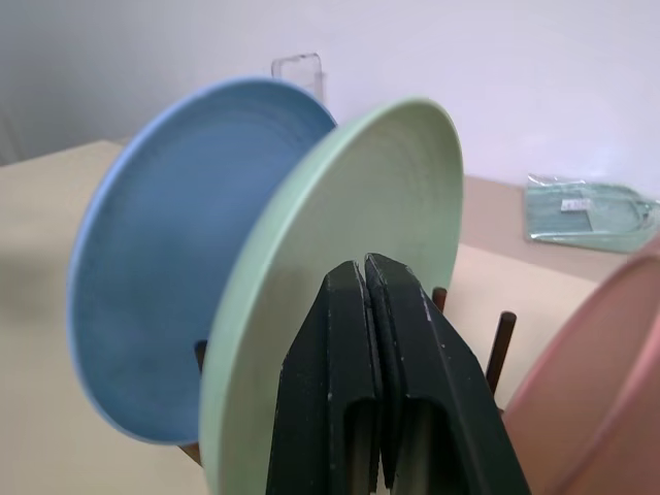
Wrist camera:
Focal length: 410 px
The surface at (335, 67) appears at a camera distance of 67 cm.
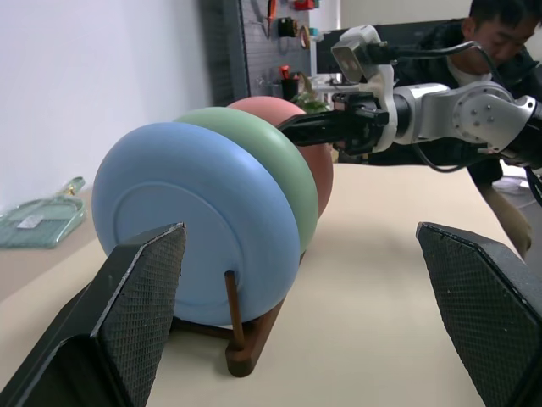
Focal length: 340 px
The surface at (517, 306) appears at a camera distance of 6 cm.
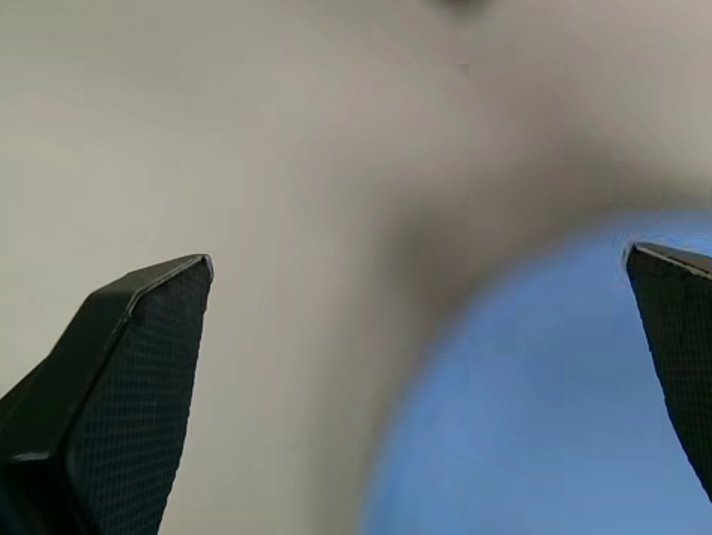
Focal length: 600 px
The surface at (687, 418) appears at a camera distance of 8 cm.
